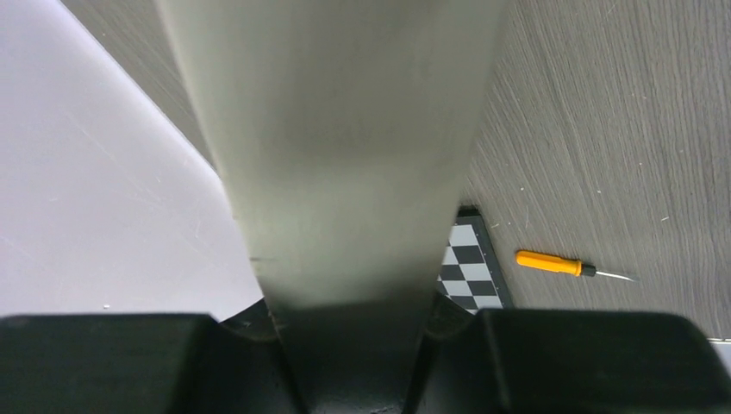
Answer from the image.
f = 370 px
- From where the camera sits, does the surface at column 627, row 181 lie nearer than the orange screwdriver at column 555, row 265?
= Yes.
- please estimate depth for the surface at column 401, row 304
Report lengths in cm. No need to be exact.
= 6
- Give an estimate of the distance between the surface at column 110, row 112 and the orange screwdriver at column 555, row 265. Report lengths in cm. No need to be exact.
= 61
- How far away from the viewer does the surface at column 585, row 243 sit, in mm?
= 432
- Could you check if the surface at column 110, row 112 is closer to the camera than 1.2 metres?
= Yes.
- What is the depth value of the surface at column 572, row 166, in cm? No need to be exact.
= 37
